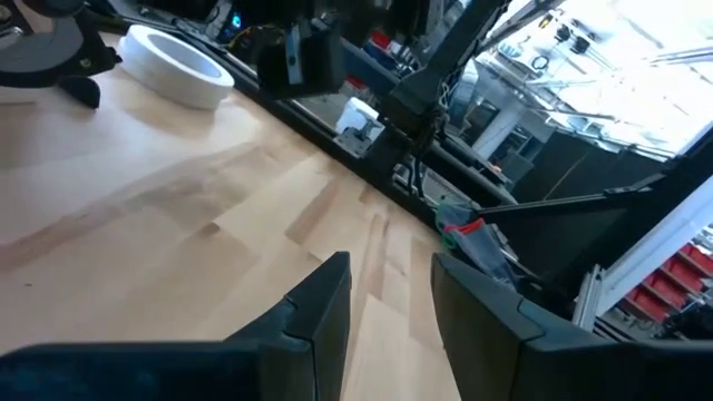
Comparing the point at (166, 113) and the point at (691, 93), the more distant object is the point at (691, 93).
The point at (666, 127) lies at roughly 148.5 in from the camera.
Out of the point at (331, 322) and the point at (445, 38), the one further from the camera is the point at (445, 38).
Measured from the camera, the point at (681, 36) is 147.5 in away.
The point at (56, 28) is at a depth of 5.9 in.
